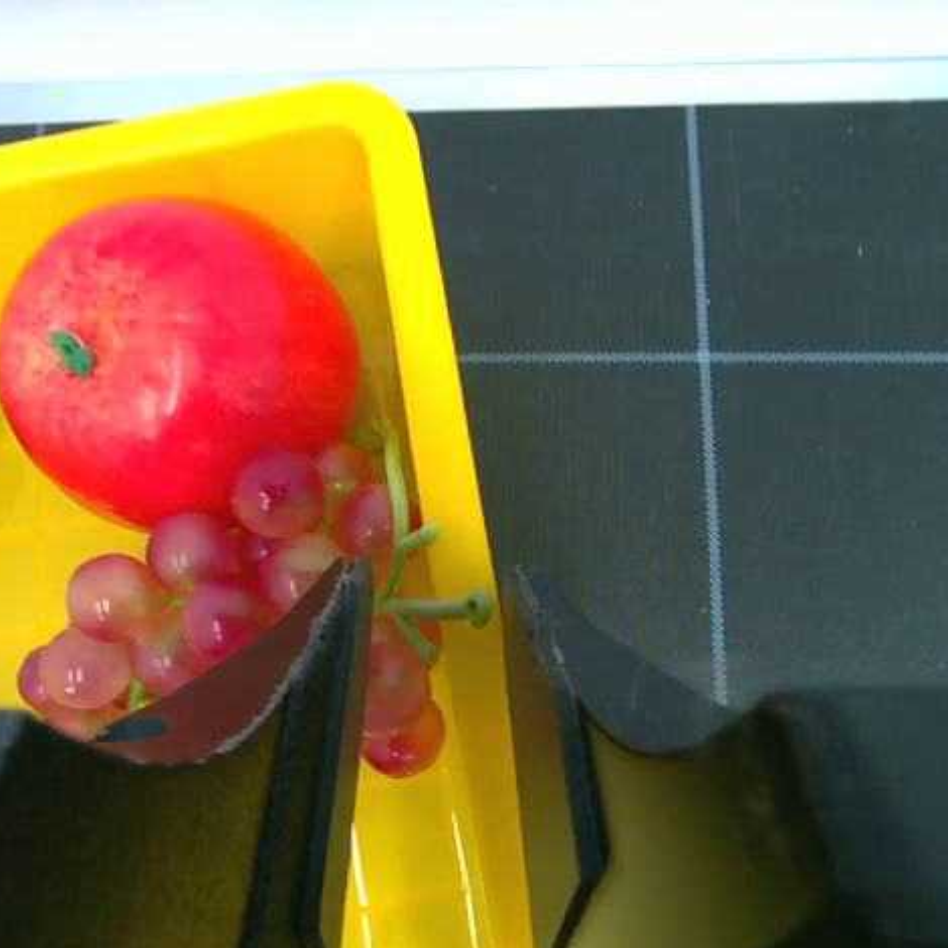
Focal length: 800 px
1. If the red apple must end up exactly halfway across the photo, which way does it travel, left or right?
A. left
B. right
B
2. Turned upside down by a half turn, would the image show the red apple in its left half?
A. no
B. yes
A
